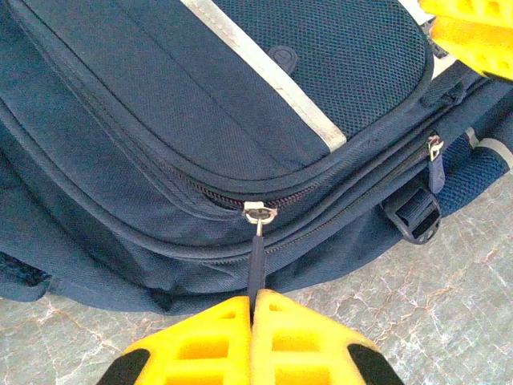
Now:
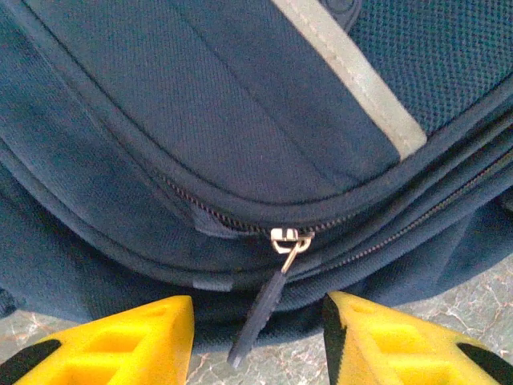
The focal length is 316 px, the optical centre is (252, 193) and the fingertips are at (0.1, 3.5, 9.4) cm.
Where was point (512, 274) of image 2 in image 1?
[398, 269]
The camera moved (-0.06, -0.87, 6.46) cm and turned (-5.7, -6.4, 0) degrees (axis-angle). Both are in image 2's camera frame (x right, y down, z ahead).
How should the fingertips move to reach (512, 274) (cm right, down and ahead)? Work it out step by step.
In image 1: (398, 269)
Lens distortion: small
With the camera's turn undone = (398, 269) rotated by (5.7, 6.4, 0) degrees = (440, 240)
Disparity in x = 440 - 512 = -72 px
Pixels from centre = 440 - 252 = 188 px
Depth = (focal length · move right - pixels from centre · move ahead) / disparity = (316 · (-0.06) - 188 · 6.46) / (-72) = (-18.96 - 1214.48) / (-72) = -1233.44 / (-72) = 17.1 cm
Right of the camera ≈ 14.2 cm
Down from the camera ≈ 4.5 cm
From the fingertips = (right, down, depth) - fingertips = (14.2, 4.5, 17.1) - (0.1, 3.5, 9.4) = (14.1, 1.0, 7.7) cm
Between the fingers? no
